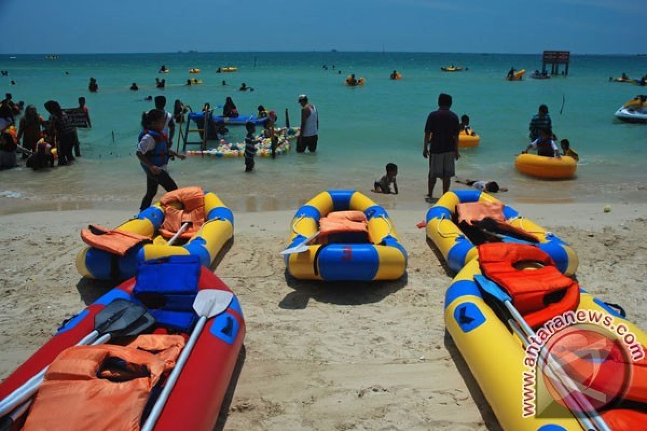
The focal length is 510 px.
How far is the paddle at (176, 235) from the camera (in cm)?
510.5
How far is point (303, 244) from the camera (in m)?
4.254
